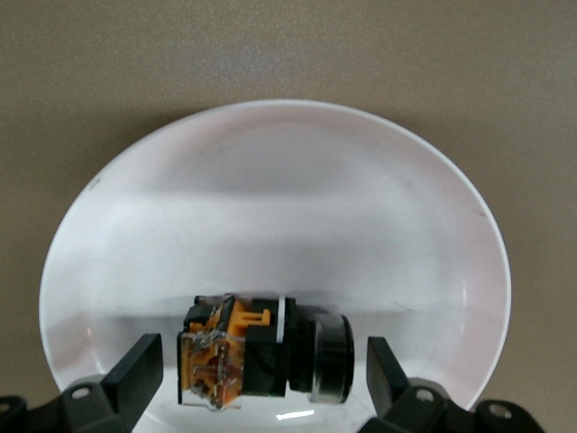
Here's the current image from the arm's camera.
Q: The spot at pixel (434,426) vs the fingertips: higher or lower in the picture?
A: Lower
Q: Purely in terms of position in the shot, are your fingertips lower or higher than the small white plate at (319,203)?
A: Lower
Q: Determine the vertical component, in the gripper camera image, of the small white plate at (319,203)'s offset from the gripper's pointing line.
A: Up by 6.8 cm
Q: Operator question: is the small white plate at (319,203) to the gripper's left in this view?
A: No
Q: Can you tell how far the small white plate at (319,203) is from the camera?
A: ~14.1 cm
